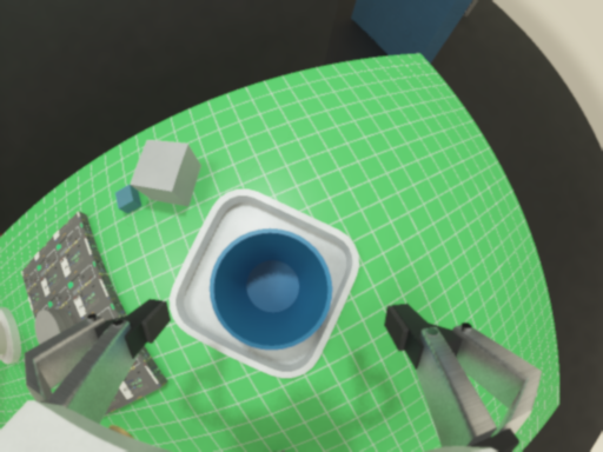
Tell which is farther away: the cylinder at (52,323) or pixel (549,185).
Pixel (549,185).

Which is the more faraway one, the cup at (270,288) or pixel (326,179)?
Pixel (326,179).

Give an estimate of the distance between the cylinder at (52,323) and the cup at (270,288).
Roughly 24.4 centimeters.

Quick one: the block at (166,172) nearer the lens than the tray at (211,241)? Reply YES or NO.
YES.

How long would a straight line from the block at (166,172) to the tray at (211,241) be?
Roughly 7.9 centimeters.

Would pixel (345,115) be more than 20 centimeters from the camera in this shot? Reply YES or NO.
YES.

